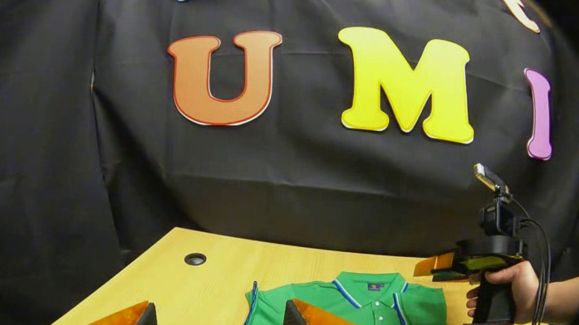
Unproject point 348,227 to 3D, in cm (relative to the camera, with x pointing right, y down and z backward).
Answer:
(15.1, 17.5, -63.0)

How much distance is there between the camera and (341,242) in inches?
25.27

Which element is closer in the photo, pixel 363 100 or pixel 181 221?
pixel 363 100

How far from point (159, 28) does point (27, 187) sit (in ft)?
1.924

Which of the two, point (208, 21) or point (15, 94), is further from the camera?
point (208, 21)

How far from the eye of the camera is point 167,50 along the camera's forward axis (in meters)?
0.604

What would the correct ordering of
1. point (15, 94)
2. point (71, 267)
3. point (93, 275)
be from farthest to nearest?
point (93, 275)
point (71, 267)
point (15, 94)

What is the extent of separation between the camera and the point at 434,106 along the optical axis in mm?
552

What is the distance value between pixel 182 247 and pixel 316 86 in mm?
542

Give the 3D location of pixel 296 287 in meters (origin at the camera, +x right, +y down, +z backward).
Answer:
(0.025, 0.272, -0.466)

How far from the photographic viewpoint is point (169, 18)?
0.582 m

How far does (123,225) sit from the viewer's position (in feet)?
2.212

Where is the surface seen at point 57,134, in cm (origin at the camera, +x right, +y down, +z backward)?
(-55.1, -10.7, -46.7)

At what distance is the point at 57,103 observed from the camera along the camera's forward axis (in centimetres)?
45.8

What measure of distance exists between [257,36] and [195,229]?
61.0cm

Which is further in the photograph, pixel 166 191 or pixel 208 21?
pixel 166 191

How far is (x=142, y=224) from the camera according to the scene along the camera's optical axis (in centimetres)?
69.5

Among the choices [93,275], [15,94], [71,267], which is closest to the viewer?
[15,94]

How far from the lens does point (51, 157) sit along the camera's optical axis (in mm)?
451

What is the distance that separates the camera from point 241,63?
595 mm

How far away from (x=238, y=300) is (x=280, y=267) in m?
0.146

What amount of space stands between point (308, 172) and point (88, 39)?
0.735 m

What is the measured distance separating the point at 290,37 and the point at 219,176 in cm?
42.9
